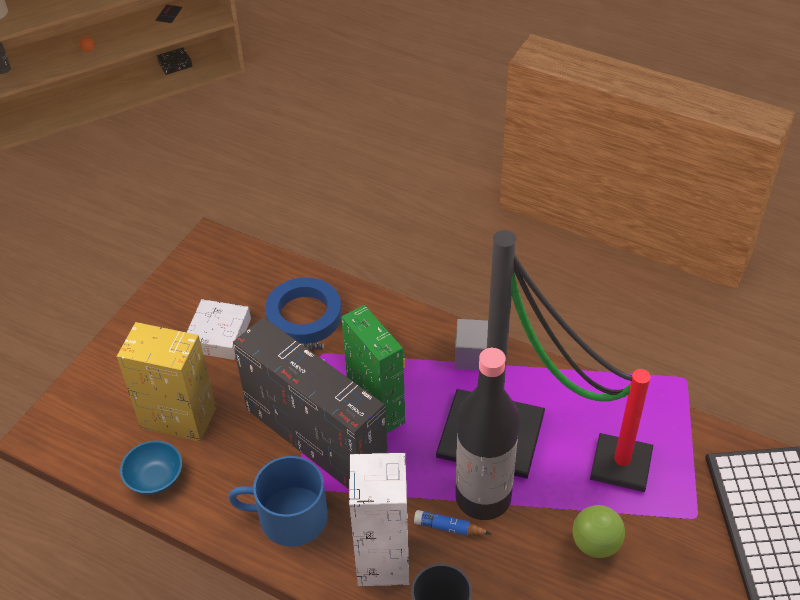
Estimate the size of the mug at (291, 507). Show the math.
Actual size ≈ 11.4 cm
Edges: (262, 469), (314, 538)
Apparent size = √((314 − 262)² + (538 − 469)²) = 86 px
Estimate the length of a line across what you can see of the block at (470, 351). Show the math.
Actual size ≈ 7.2 cm
Edges: (469, 369), (472, 320)
Apparent size = √((472 − 469)² + (369 − 320)²) = 49 px
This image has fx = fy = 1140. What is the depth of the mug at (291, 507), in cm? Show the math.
Depth = focal length × actual size ÷ apparent size = 1140 × 11.4 ÷ 86 = 151.1 cm
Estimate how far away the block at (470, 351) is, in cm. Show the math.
Depth = focal length × actual size ÷ apparent size = 1140 × 7.2 ÷ 49 = 167.5 cm
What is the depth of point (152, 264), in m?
3.022
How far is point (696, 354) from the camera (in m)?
2.787
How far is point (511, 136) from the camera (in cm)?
292.9
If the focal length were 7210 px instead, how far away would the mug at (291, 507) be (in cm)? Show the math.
Depth = focal length × actual size ÷ apparent size = 7210 × 11.4 ÷ 86 = 955.7 cm
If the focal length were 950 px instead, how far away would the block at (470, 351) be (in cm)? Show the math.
Depth = focal length × actual size ÷ apparent size = 950 × 7.2 ÷ 49 = 139.6 cm
